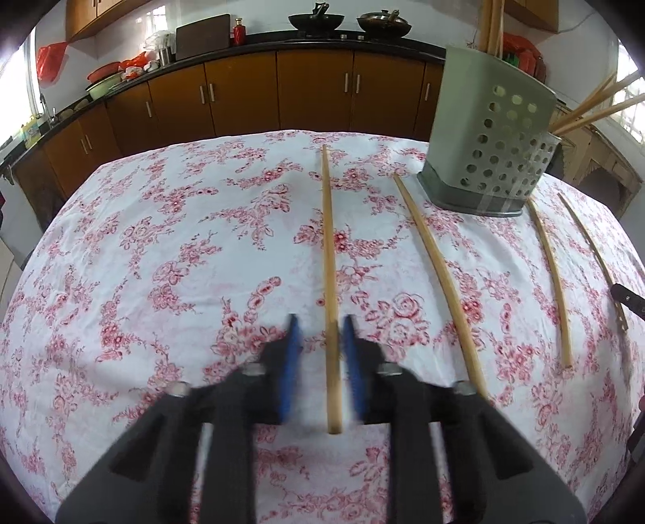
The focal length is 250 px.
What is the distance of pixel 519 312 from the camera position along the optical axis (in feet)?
0.436

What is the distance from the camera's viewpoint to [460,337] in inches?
4.89

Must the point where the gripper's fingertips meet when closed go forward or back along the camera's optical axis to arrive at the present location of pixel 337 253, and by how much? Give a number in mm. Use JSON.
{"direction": "forward", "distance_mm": 32}

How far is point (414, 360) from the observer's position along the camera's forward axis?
11.7cm

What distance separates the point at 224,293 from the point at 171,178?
0.177 metres

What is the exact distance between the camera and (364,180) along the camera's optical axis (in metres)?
0.220

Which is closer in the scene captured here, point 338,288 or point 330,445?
point 330,445

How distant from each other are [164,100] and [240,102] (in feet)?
1.526

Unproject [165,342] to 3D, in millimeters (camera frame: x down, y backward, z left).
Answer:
(46, -117, 90)

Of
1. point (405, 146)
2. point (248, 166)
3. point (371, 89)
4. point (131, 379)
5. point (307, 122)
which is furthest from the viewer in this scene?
point (307, 122)

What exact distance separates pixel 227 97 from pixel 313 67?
466 mm

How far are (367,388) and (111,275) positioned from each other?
19.8 centimetres

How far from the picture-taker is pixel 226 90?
0.987 metres

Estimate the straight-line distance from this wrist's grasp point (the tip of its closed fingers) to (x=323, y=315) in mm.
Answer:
7

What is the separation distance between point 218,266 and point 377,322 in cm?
10.5

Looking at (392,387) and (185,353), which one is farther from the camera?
(185,353)

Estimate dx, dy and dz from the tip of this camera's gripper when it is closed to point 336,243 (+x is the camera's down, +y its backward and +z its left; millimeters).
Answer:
(-48, -38, -10)

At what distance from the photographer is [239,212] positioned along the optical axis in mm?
187

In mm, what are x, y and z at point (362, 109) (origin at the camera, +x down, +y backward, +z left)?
(-810, -1119, -217)

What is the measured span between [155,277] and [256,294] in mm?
79

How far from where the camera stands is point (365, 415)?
0.226ft

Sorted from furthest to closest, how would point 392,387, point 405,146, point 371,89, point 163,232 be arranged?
point 371,89, point 405,146, point 163,232, point 392,387

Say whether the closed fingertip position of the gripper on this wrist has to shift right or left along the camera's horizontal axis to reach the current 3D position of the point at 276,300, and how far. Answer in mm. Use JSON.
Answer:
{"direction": "left", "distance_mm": 25}

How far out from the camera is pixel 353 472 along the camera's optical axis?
0.267 feet

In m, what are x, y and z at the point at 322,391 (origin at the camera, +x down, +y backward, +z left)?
(0.062, -0.107, 0.000)

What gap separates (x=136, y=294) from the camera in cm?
13.5
